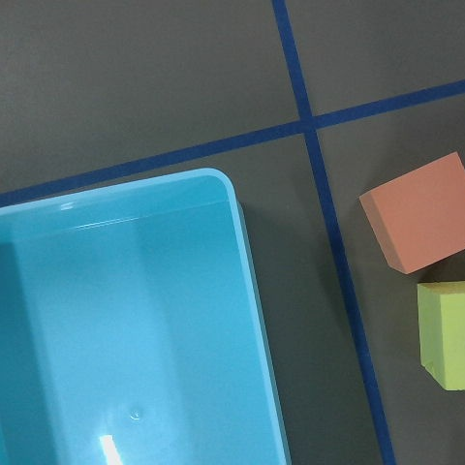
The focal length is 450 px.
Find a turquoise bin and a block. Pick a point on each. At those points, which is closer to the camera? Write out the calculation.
Turquoise bin: at (126, 354), depth ~ 36.1 cm
Block: at (425, 215), depth ~ 29.9 cm
Comparison: 29.9 < 36.1
Closer to the camera: block
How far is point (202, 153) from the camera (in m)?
0.36
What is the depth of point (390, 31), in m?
0.35
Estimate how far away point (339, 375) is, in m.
0.36
